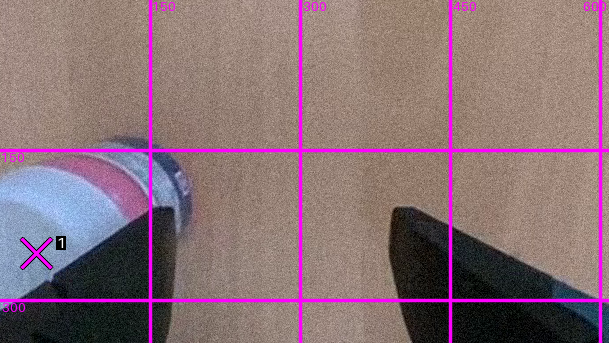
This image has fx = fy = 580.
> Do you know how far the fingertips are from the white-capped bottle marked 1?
Approximately 46mm.
